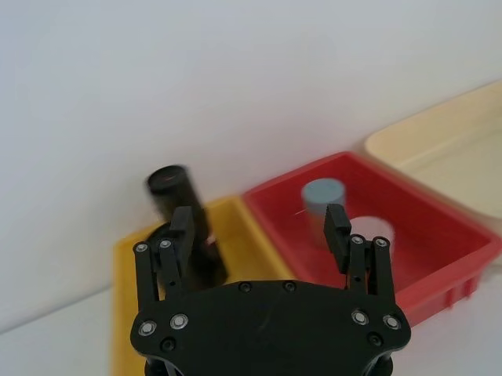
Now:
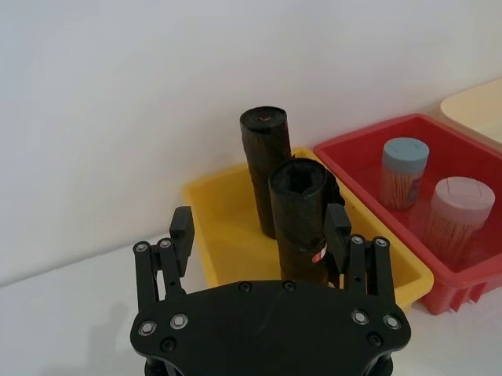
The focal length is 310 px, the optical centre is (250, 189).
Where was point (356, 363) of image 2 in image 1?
on the gripper
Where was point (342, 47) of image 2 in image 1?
[251, 101]
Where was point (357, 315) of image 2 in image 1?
on the gripper
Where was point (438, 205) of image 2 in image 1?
hidden
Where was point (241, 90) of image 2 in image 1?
[155, 151]
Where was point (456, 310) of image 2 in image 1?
hidden
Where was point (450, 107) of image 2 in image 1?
[377, 142]
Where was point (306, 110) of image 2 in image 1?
[227, 161]
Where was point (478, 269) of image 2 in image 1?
hidden
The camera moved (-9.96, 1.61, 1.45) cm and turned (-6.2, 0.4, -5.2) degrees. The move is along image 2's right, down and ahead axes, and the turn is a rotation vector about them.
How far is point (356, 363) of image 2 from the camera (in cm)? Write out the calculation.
Same point in image 1: it moves with the camera, so can't triangulate
Depth ≈ 9.4 cm
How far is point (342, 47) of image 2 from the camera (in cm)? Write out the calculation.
Same point in image 1: (251, 101)
Lens distortion: small
Corrected for the turn = (251, 101) rotated by (6.2, -0.4, 5.2) degrees = (259, 64)
Disparity in x = 259 - 342 = -83 px
Pixels from centre = 259 - 250 = 9 px
Depth = (focal length * move right - pixels from centre * move ahead) / disparity = (310 * (-9.96) - 9 * 1.45) / (-83) = (-3087.6 - 13.05) / (-83) = -3100.65 / (-83) = 37.4 cm
